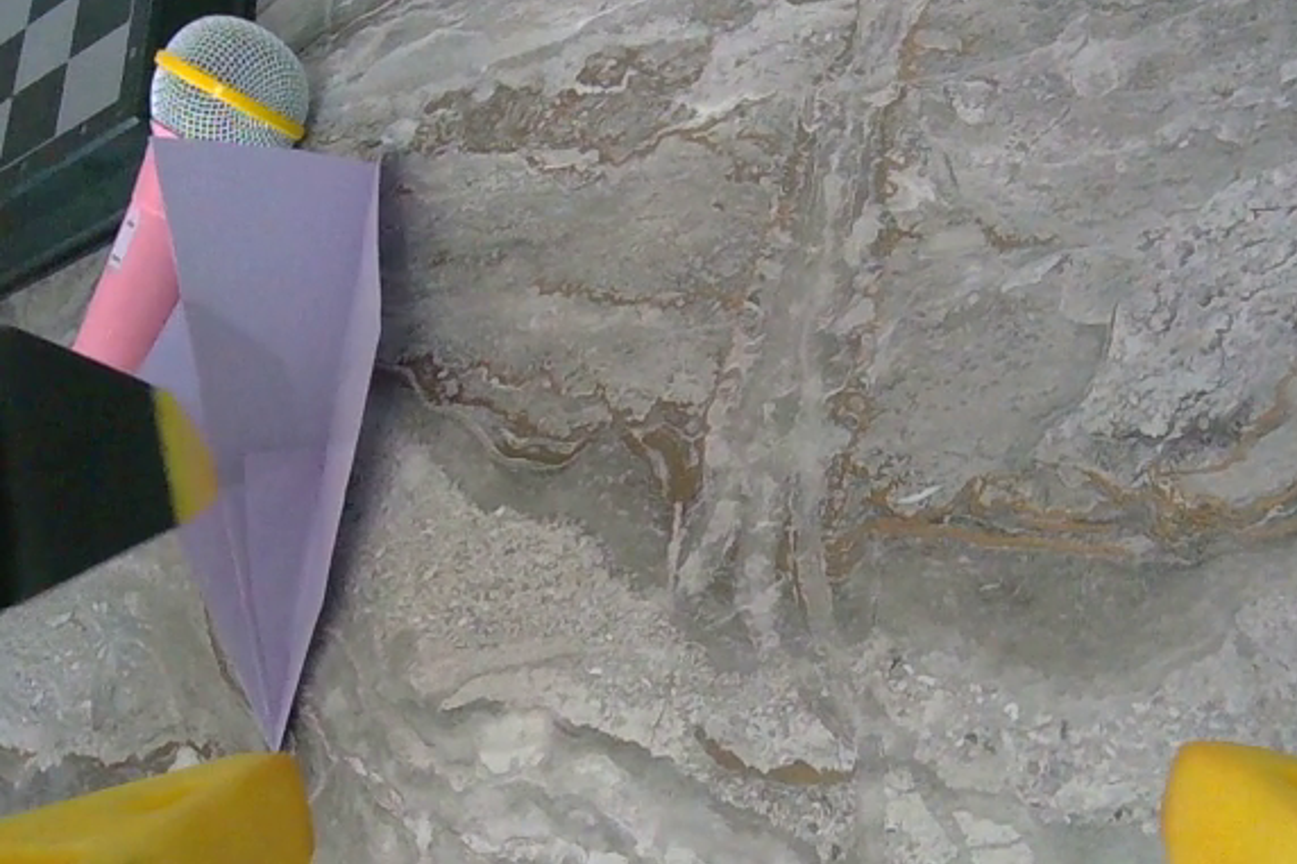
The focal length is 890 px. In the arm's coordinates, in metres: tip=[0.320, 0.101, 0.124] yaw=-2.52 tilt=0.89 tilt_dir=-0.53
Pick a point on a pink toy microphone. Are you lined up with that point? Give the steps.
Pink toy microphone: at (230, 82)
Spot straight below the gripper: (967, 782)
Offset right in the picture: about -0.225 m
Offset up in the picture: about 0.237 m
Picture right, in the arm's axes = (cos(yaw), sin(yaw)) = (cos(-2.52), sin(-2.52)) = (-0.813, -0.582)
Picture up, in the arm's axes = (-sin(yaw), cos(yaw)) = (0.582, -0.813)
Move = offset right * picture right + offset up * picture up = -0.225 * (-0.813, -0.582) + 0.237 * (0.582, -0.813) = (0.321, -0.062) m
Target = tip + move = (0.320, 0.101) + (0.321, -0.062) = (0.641, 0.039) m
Distance to move = sqrt(0.321^2 + (-0.062)^2) = 0.327 m
Lined up (within 0.02 m)? 0.327 >= 0.02, so no
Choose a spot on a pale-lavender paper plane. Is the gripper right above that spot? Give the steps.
Pale-lavender paper plane: at (264, 348)
Spot straight below the gripper: (967, 782)
Offset right in the picture: about -0.202 m
Offset up in the picture: about 0.134 m
Picture right, in the arm's axes = (cos(yaw), sin(yaw)) = (cos(-2.52), sin(-2.52)) = (-0.813, -0.582)
Picture up, in the arm's axes = (-sin(yaw), cos(yaw)) = (0.582, -0.813)
Move = offset right * picture right + offset up * picture up = -0.202 * (-0.813, -0.582) + 0.134 * (0.582, -0.813) = (0.242, 0.009) m
Target = tip + move = (0.320, 0.101) + (0.242, 0.009) = (0.562, 0.110) m
Distance to move = sqrt(0.242^2 + 0.009^2) = 0.242 m
Lined up (within 0.02 m)? 0.242 >= 0.02, so no
